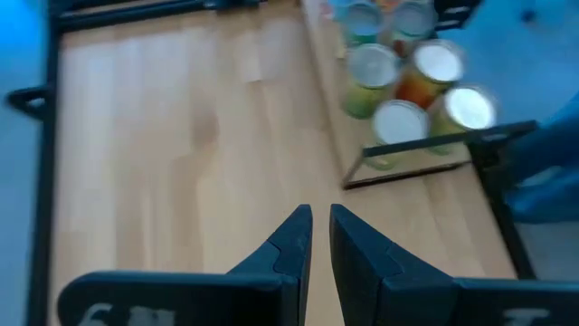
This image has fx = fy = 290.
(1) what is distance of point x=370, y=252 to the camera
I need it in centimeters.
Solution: Around 6.8 centimeters.
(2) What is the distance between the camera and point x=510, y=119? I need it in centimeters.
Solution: Looks like 139.2 centimeters.
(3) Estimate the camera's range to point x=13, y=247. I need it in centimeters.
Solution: About 46.4 centimeters.
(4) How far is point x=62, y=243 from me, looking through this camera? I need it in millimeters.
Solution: The depth is 467 millimeters.
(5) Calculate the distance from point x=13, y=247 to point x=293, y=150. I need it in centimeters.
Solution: Around 47.7 centimeters, point to point.
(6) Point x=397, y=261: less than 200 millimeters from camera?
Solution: yes
